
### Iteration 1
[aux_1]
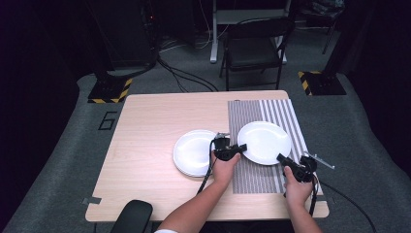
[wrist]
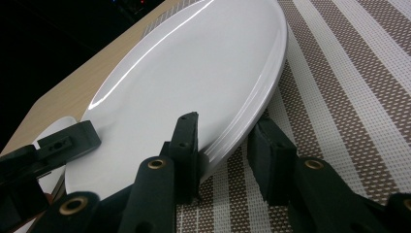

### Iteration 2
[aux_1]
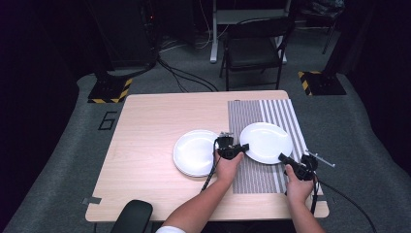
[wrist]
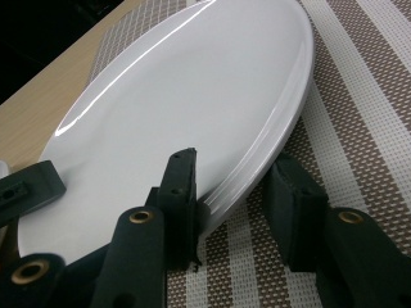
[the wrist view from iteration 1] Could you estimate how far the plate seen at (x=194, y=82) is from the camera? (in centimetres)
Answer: 17.6 cm
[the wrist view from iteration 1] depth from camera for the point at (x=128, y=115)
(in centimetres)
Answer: 20.1 cm
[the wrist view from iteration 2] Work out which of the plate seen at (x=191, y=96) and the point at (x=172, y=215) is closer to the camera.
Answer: the point at (x=172, y=215)
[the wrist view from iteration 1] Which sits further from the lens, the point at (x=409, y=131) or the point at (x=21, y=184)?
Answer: the point at (x=21, y=184)
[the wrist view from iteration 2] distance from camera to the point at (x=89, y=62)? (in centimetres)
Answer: 36.7 cm
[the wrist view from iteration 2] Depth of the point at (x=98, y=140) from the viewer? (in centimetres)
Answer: 20.8 cm
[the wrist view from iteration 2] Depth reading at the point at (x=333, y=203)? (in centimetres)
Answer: 10.8 cm
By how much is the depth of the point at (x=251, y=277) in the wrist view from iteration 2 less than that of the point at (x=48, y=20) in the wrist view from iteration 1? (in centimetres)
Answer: 120.5 cm
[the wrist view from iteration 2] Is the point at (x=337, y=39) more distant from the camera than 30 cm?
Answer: no
